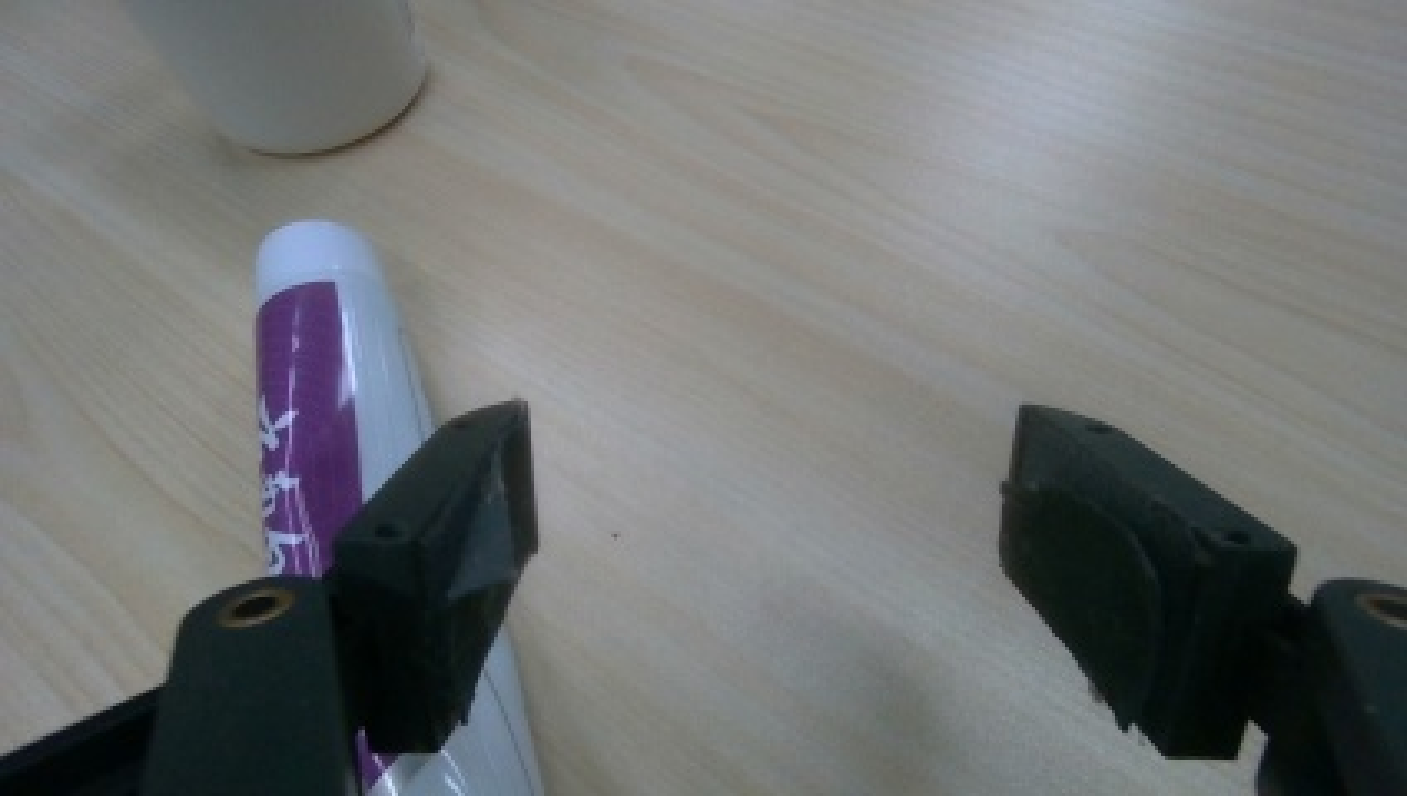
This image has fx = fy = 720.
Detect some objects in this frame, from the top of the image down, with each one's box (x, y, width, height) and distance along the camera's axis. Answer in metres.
1. white cup: [126, 0, 302, 153]; 0.197 m
2. purple and white tube: [256, 219, 288, 577]; 0.138 m

